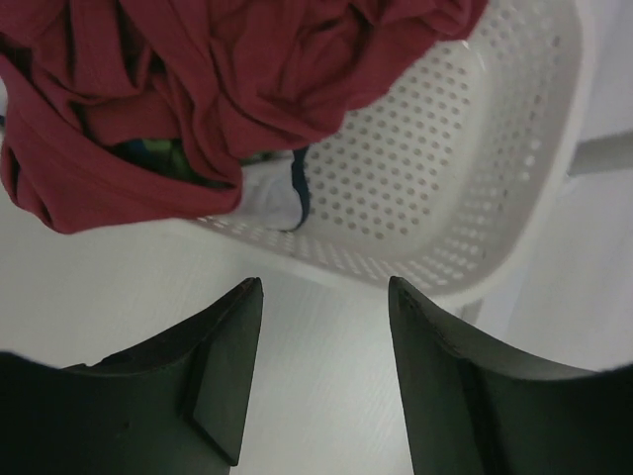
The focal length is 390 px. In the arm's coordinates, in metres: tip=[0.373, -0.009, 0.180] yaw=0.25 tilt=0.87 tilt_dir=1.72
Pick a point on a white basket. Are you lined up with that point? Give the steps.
White basket: pixel (436, 180)
Spot straight below the gripper: (310, 269)
Error right in the image ≈ 0.108 m
Error up in the image ≈ 0.064 m
Image right, in the arm's axes = (cos(yaw), sin(yaw)) = (cos(0.25), sin(0.25)) = (0.969, 0.247)
Image up, in the arm's axes = (-sin(yaw), cos(yaw)) = (-0.247, 0.969)
Move = error right · image right + error up · image up = 0.108 · (0.969, 0.247) + 0.064 · (-0.247, 0.969) = (0.089, 0.089) m
Goal = tip + move = (0.373, -0.009) + (0.089, 0.089) = (0.462, 0.080) m
Length of the move = √(0.089² + 0.089²) = 0.126 m
Lined up (within 0.02 m)? 0.126 ≥ 0.02, so no
